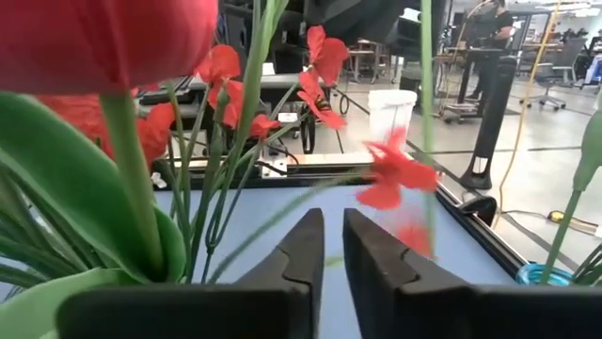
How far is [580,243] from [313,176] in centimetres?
218.1

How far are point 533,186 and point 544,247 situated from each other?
35.54 inches

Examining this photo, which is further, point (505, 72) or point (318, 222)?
point (505, 72)

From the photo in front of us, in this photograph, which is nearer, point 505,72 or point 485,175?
point 505,72

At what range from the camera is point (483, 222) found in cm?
49.0

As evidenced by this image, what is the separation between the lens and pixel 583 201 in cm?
234.2

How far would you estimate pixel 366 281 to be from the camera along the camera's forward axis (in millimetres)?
78

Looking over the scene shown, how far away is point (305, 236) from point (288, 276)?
0.020m

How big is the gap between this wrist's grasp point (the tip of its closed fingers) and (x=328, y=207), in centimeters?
42.7

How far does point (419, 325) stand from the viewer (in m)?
0.051

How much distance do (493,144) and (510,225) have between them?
722mm

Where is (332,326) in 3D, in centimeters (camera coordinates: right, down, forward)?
(2.9, 16.5, 32.3)

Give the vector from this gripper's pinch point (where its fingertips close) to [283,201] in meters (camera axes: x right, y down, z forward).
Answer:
(-0.050, 0.039, 0.445)

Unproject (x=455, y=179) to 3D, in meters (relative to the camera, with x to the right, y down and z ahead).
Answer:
(1.328, 0.079, 2.689)

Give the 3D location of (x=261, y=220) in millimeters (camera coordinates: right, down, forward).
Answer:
(-71, 82, 497)

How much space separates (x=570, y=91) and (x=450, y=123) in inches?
86.78

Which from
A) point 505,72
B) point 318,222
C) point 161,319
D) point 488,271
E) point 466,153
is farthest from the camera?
point 466,153

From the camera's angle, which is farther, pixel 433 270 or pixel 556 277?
pixel 556 277

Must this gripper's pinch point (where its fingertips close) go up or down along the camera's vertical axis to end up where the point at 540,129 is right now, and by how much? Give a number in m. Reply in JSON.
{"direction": "up", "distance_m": 0.553}

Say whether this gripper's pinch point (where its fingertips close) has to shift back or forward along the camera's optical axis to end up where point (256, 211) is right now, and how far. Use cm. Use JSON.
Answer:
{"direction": "forward", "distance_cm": 41.3}

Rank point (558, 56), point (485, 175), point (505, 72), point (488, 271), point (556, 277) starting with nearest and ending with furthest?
point (556, 277) < point (488, 271) < point (505, 72) < point (485, 175) < point (558, 56)

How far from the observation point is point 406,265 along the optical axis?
6.6 cm

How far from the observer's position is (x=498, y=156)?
10.289 ft

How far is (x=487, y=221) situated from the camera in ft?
1.697

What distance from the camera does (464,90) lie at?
13.253ft

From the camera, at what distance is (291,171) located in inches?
25.07

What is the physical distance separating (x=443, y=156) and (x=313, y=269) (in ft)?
11.023
